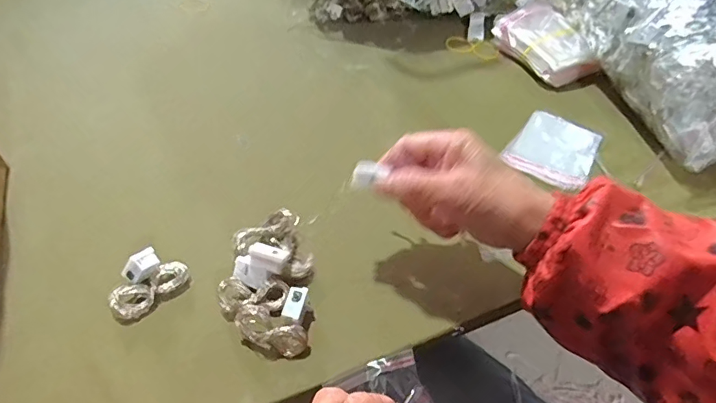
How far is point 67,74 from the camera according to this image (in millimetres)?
563

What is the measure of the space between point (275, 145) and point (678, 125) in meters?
0.374

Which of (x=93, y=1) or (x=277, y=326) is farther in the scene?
(x=93, y=1)

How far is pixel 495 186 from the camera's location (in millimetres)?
312

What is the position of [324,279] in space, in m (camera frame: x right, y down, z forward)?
(-0.027, 0.062, 0.382)

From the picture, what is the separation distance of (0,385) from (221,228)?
18.9 centimetres

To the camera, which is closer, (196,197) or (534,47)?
(196,197)

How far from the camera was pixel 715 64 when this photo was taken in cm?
43.3

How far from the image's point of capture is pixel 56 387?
316mm

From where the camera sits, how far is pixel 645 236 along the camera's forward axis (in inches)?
11.02

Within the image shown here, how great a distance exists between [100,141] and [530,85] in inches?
18.31

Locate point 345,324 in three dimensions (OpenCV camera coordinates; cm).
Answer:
(-0.9, 9.1, 35.4)

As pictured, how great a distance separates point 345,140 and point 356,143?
0.012m

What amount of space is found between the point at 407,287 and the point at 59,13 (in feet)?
1.946

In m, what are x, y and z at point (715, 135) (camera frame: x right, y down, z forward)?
(0.310, -0.056, 0.432)

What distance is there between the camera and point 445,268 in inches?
15.01

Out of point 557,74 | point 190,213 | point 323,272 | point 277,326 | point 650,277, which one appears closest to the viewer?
point 650,277

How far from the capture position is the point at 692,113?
443 millimetres

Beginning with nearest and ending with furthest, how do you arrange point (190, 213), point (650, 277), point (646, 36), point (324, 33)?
point (650, 277)
point (190, 213)
point (646, 36)
point (324, 33)

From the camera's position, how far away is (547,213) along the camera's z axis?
0.309m

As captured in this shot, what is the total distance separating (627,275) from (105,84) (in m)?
0.549

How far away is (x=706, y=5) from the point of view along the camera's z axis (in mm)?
455

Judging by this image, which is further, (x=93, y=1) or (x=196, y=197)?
(x=93, y=1)
